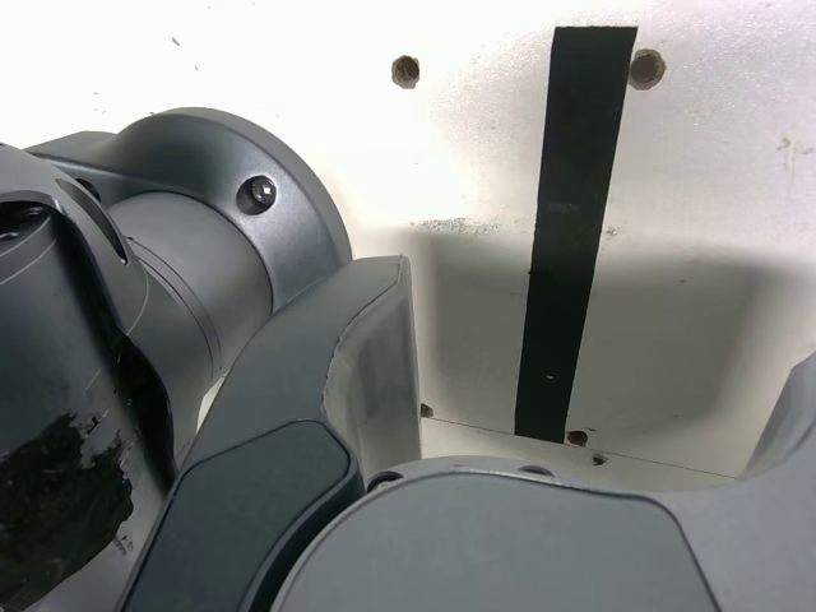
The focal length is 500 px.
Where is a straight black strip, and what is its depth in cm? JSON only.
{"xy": [590, 58], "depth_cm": 12.9}
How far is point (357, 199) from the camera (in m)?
0.171
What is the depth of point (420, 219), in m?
0.168
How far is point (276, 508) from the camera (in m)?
0.063
